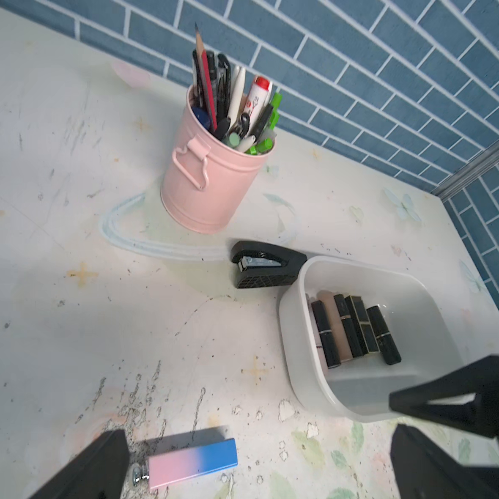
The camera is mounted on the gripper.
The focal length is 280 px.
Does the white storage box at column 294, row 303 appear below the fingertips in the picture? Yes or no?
No.
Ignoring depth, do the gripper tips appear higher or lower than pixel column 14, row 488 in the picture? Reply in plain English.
In the picture, the gripper tips appear higher than pixel column 14, row 488.
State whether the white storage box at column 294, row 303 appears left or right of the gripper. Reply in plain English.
Measured against the claw, the white storage box at column 294, row 303 lies right.
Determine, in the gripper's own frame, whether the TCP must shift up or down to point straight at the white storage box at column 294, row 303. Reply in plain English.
In the gripper's own frame, pointing straight at the white storage box at column 294, row 303 requires the gripper to move down.
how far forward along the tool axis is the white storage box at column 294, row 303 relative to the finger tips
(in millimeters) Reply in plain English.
The along-axis distance from the fingertips to the white storage box at column 294, row 303 works out to 184 mm.
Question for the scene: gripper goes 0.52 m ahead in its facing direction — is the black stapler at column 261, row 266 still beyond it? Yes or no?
no
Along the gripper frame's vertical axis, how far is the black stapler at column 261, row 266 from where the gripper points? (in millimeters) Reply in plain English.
The up/down offset of the black stapler at column 261, row 266 from the tool axis, in the end effector's frame, is 56 mm down.
